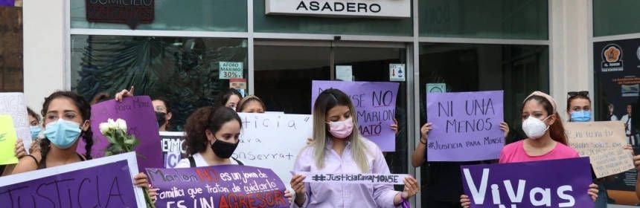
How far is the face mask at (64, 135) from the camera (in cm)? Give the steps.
Endpoints: (43, 132), (81, 132)
Physical span ≈ 19.3 cm
Span in the image = 81 - 43 = 38 px
Focal length ≈ 790 px
Depth = focal length * physical span / span in the image = 790 * 19.3 / 38 = 401.2 cm
